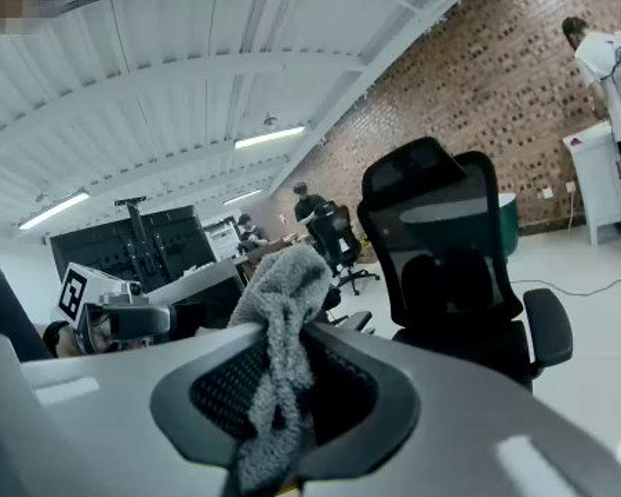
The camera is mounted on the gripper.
Operator: Can the camera see the chair right now? Return a boolean.
Robot: True
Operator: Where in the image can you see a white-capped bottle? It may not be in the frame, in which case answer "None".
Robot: None
